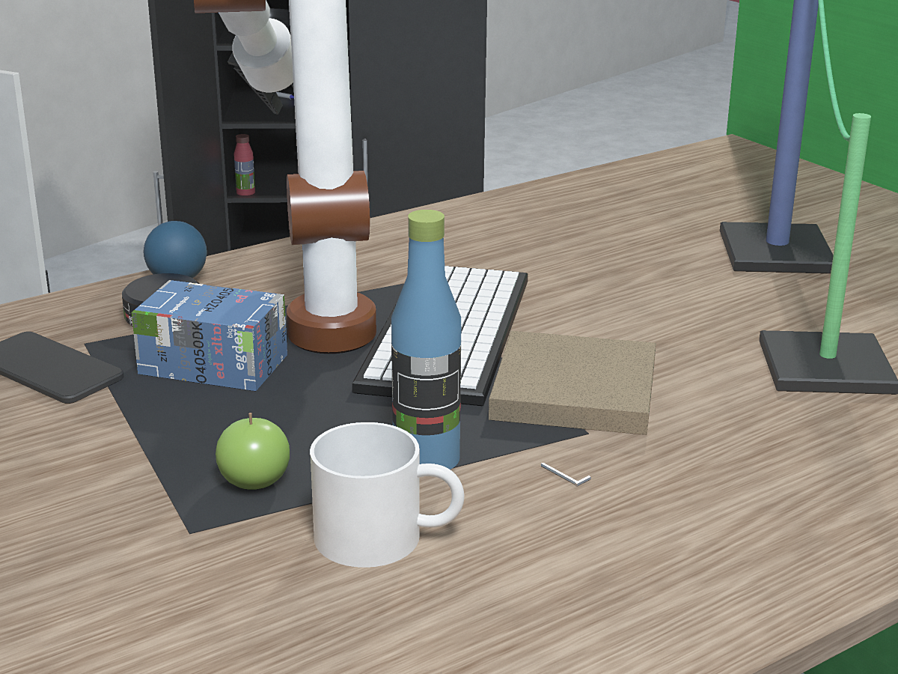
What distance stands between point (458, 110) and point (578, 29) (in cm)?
232.7

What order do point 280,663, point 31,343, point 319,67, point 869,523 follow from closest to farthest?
point 280,663, point 869,523, point 319,67, point 31,343

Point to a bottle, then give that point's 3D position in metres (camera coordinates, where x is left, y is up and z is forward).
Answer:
(427, 347), at (0.018, -0.008, 1.148)

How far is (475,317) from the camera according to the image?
57.28 inches

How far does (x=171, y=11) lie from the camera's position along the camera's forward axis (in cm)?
279.3

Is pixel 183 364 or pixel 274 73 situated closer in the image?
pixel 183 364

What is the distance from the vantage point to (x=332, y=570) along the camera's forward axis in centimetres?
107.7

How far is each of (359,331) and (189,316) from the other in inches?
7.07

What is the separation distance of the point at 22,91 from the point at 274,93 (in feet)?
6.834

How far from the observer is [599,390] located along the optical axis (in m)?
1.294

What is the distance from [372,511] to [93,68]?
2.961 meters

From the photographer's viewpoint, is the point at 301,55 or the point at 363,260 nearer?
the point at 301,55

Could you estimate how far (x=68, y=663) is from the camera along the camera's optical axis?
0.975m

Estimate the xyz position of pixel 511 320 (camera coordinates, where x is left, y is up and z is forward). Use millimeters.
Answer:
(-67, 17, 1463)

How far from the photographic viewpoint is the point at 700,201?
71.93 inches

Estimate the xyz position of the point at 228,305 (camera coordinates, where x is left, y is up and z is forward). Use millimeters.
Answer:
(218, 31, 1353)

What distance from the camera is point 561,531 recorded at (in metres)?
1.128

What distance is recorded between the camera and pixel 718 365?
1397mm

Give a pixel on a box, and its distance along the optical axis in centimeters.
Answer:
[574, 383], 130.7 centimeters
